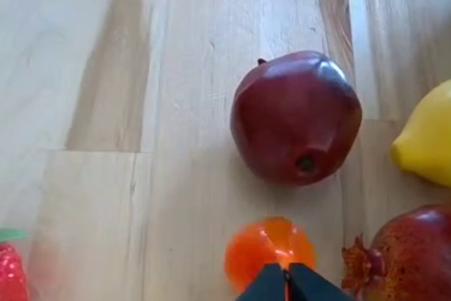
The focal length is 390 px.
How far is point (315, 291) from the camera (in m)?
0.084
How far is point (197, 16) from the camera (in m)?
0.180
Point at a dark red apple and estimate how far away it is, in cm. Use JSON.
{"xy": [295, 124], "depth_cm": 12.5}
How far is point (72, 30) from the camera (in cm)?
17.3
